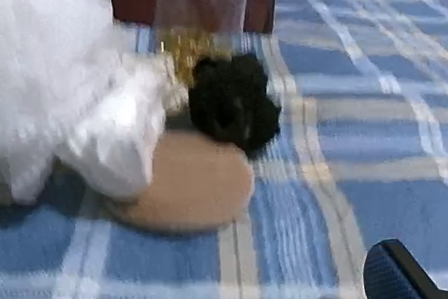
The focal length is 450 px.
Can you see the black pompom? Return a boolean.
Answer:
True
